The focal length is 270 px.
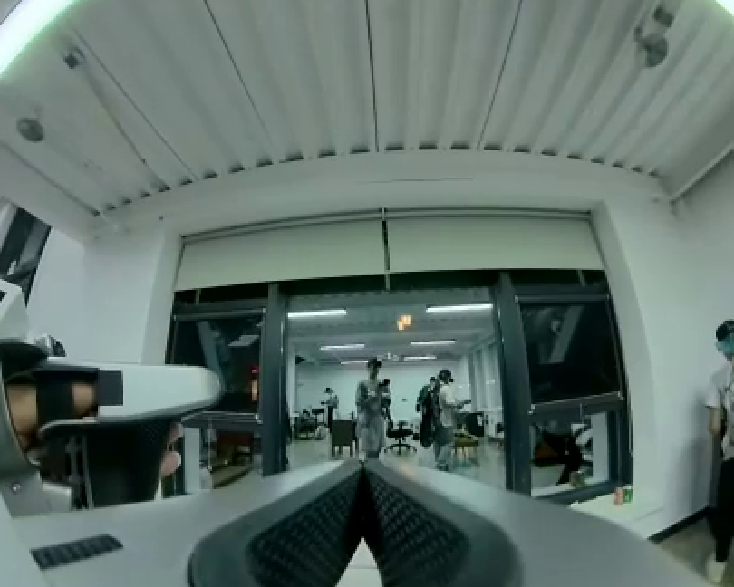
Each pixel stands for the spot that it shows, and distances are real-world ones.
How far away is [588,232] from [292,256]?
7.367ft

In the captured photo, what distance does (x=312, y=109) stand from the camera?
4.824ft

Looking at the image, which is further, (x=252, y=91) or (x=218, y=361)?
(x=218, y=361)

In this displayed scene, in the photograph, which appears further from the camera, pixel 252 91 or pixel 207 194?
pixel 207 194

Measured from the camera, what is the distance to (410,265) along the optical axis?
1.790 m

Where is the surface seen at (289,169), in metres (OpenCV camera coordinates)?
(-0.541, -0.882, 1.828)

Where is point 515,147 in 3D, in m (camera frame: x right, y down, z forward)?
(1.025, -1.046, 1.690)

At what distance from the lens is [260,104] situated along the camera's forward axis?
4.567 ft

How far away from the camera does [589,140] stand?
150.0cm

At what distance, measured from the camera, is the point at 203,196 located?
184.6 centimetres

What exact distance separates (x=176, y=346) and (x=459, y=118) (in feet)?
8.273

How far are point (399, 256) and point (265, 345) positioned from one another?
107.6 cm

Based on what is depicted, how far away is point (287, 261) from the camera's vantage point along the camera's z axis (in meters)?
1.881

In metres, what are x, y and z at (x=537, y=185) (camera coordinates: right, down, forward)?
(1.172, -0.779, 1.686)

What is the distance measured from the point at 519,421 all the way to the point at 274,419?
1.558 meters

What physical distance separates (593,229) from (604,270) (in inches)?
13.79

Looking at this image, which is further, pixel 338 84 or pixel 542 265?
pixel 542 265

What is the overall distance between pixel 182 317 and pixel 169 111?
142.9cm

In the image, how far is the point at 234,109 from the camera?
1395mm

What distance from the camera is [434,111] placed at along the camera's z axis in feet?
4.895

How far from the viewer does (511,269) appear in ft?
5.676
